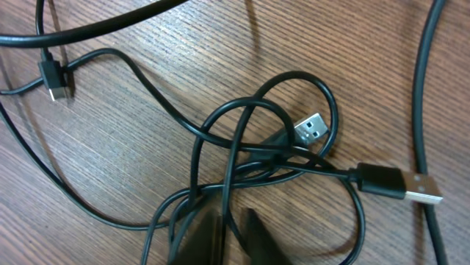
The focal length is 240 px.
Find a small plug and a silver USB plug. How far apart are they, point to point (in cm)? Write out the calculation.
Small plug: at (54, 81), depth ≈ 13.9 cm
Silver USB plug: at (312, 129), depth ≈ 11.3 cm
Offset in the image plane ≈ 14.5 cm
Depth offset = 13.9 - 11.3 = 2.6 cm
Total distance = sqrt(offset in the image plane^2 + depth offset^2) = sqrt(14.5^2 + 2.6^2) = 14.7 cm
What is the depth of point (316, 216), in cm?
12.4
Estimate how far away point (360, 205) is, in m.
0.117
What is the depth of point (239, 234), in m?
0.129
